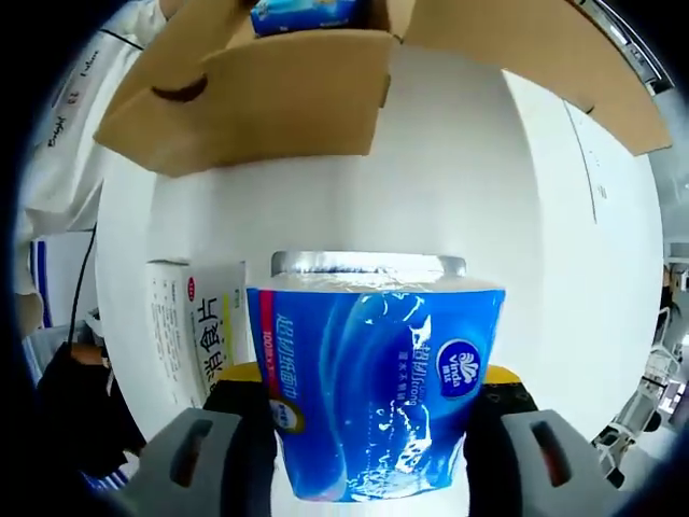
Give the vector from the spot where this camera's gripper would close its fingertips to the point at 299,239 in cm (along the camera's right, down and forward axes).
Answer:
(-4.9, -6.9, 0.5)

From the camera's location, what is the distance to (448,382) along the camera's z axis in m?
0.061

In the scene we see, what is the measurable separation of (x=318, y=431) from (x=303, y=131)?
0.429ft

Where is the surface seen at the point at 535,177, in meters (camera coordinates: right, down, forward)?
(0.145, -0.072, 0.140)

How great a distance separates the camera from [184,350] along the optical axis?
0.217 ft

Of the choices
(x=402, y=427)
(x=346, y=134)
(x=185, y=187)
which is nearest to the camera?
(x=402, y=427)

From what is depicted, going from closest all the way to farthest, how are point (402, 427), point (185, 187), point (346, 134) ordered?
1. point (402, 427)
2. point (346, 134)
3. point (185, 187)

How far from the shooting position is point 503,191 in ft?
0.455

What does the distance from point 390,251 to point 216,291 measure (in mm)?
99

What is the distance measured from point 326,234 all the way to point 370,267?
0.108ft

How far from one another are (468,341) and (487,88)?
0.213m

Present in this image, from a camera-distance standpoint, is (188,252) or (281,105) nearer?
(281,105)

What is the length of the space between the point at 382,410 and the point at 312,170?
0.132m

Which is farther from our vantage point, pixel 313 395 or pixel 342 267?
pixel 342 267

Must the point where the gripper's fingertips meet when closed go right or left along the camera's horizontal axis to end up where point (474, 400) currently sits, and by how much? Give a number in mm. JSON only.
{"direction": "right", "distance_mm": 30}

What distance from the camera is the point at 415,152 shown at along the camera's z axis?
0.442 feet

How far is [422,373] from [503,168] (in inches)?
6.23

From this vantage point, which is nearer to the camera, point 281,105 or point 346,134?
point 281,105

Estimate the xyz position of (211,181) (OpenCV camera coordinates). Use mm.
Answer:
(-108, -58, 128)

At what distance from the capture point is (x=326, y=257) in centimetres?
12.8

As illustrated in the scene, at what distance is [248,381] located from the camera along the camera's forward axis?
2.94 inches

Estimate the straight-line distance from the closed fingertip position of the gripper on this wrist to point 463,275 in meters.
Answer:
0.071

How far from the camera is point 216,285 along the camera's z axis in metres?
0.095

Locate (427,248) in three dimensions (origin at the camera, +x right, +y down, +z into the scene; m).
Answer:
(0.040, -0.009, 0.136)

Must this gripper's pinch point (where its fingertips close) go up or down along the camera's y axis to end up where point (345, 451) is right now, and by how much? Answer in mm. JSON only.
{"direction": "down", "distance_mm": 18}

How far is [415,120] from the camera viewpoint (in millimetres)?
134

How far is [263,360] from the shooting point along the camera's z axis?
67 mm
